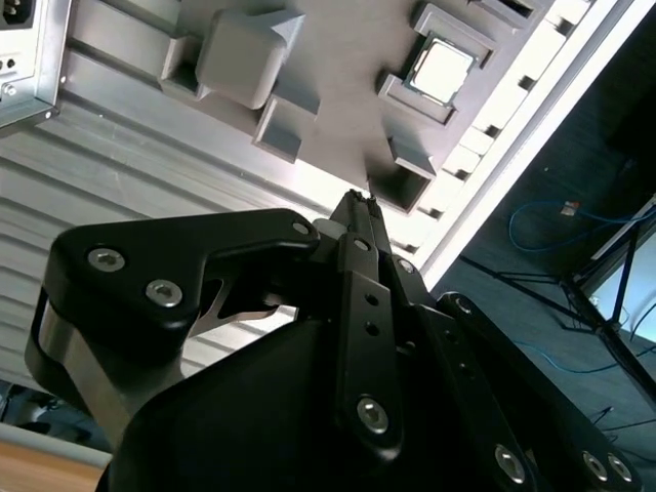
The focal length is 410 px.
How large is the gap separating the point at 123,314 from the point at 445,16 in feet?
0.868

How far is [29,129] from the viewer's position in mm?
320

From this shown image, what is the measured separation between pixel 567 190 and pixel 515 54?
44.57 inches

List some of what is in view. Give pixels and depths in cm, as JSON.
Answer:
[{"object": "cpu", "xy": [443, 70], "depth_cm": 26.8}, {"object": "grey fixture plate", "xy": [338, 114], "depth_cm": 29.9}]

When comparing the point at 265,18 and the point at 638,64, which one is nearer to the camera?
the point at 265,18

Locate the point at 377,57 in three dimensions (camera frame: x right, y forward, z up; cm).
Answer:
(3.5, 27.8, 12.8)

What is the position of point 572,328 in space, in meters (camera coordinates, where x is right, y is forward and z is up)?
(0.927, 1.517, -0.319)

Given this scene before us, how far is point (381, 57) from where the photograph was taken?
278 millimetres

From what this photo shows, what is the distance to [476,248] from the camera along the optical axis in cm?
135.4

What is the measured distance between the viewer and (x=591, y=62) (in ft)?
0.921

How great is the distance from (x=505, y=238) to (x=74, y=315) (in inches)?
55.51

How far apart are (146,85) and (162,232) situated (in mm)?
260

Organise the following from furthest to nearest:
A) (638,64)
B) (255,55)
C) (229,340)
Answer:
(638,64), (229,340), (255,55)

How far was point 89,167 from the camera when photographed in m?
0.336

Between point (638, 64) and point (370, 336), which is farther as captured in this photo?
point (638, 64)

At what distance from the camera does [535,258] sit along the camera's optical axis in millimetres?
1367

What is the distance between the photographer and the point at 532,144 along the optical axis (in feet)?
1.025

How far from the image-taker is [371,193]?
0.978 feet
